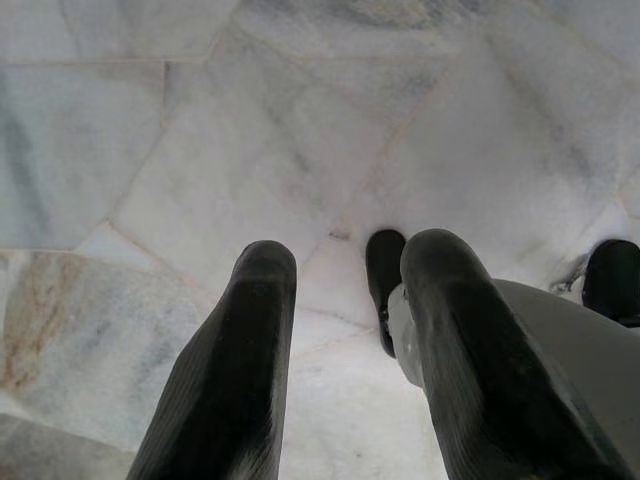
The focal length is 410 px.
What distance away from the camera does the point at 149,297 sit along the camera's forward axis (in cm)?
67.6

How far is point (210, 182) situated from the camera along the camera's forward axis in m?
0.651

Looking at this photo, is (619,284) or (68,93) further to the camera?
(68,93)

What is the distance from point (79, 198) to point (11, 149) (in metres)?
0.147

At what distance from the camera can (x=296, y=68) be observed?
62.4cm

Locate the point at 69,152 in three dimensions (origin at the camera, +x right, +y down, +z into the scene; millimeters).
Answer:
(-426, -147, 673)

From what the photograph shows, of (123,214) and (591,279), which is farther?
(123,214)

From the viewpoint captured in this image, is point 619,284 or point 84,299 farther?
point 84,299

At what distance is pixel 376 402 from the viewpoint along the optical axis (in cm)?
64.8

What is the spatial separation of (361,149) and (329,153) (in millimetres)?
49

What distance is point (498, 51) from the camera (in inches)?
23.45

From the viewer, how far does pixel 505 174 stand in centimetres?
60.8

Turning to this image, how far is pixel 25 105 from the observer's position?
2.217 ft

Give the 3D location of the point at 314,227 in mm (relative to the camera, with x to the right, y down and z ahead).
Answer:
(-17, -20, 638)

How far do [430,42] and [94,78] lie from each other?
0.537m

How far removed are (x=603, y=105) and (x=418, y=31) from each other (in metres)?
0.291

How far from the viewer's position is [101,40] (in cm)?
65.3

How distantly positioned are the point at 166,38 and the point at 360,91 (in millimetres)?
321

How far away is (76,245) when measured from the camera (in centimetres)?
68.4

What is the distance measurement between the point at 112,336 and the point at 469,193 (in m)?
0.629

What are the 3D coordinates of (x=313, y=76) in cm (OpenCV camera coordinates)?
(-1.8, -25.1, 62.2)
